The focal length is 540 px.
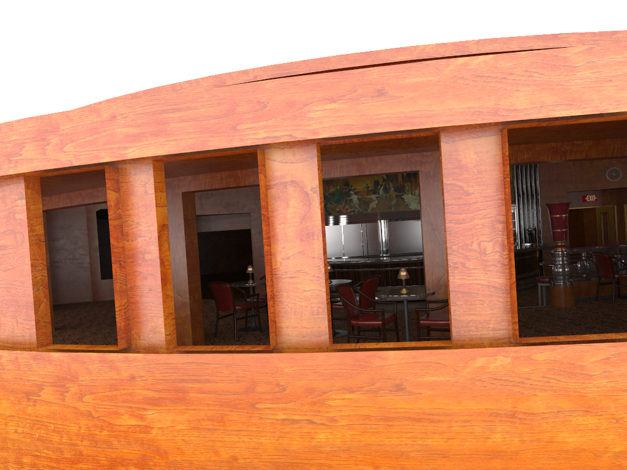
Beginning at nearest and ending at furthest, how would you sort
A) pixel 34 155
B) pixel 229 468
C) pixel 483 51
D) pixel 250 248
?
1. pixel 229 468
2. pixel 34 155
3. pixel 483 51
4. pixel 250 248

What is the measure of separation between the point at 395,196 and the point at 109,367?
1235cm

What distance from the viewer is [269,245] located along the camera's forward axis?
3971 millimetres

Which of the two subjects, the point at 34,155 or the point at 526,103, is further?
the point at 34,155

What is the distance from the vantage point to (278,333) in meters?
4.03

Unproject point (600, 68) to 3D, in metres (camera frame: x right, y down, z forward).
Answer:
(1.82, -1.10, 3.44)

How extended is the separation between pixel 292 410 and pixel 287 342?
49 cm

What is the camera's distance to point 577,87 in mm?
3453

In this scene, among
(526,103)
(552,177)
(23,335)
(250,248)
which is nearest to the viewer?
(526,103)

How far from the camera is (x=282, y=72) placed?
259 inches

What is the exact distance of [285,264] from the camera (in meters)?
3.99

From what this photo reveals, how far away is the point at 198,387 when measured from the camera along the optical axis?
13.0 ft

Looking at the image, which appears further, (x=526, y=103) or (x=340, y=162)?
(x=340, y=162)

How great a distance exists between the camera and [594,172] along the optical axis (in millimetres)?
15140

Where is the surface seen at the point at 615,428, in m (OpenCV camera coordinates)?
(1.94, 1.20, 3.49)

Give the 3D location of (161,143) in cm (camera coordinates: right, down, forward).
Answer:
(-111, -72, 397)

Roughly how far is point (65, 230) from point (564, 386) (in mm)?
12952

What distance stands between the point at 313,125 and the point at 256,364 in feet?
5.64

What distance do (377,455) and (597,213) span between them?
51.6 feet

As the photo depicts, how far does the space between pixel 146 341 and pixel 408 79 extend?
2.81 meters

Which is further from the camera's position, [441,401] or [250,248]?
[250,248]

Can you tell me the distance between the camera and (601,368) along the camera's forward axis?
3.49 m

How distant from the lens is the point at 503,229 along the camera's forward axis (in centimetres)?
373
